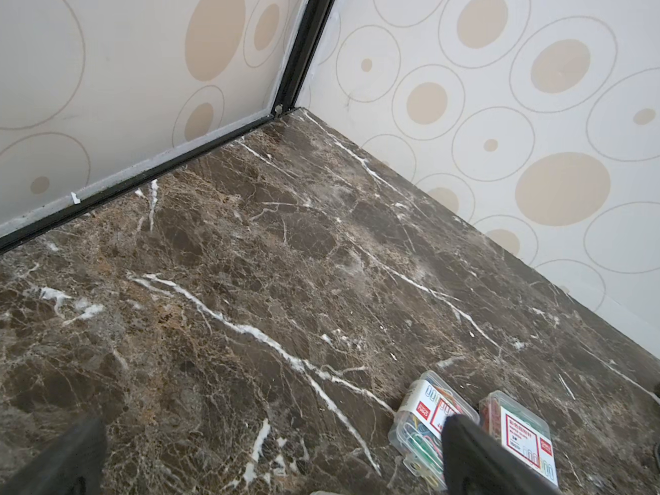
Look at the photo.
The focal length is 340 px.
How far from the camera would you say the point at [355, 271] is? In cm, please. Depth: 38.3 centimeters.
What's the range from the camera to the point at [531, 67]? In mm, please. 500 millimeters, roughly.
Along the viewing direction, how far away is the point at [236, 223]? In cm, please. About 34.1 centimeters.
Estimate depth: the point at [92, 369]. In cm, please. Depth: 19.8 centimeters.
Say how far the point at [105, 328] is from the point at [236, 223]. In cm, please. Just about 15.9 centimeters.
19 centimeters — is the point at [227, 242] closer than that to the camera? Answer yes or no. no
